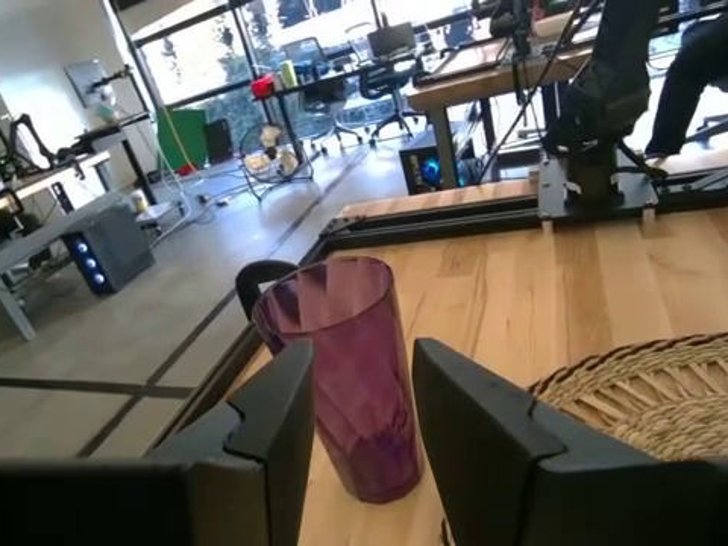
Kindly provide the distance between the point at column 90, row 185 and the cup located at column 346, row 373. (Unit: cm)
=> About 400.8 cm.
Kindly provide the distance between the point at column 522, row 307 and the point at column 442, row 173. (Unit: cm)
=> About 165.8 cm.
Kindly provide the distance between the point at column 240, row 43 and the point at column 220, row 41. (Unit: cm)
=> About 20.6 cm.
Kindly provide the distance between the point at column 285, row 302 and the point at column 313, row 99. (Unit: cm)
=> About 440.5 cm.
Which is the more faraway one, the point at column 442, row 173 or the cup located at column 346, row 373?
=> The point at column 442, row 173.
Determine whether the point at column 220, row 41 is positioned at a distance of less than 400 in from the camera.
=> Yes.
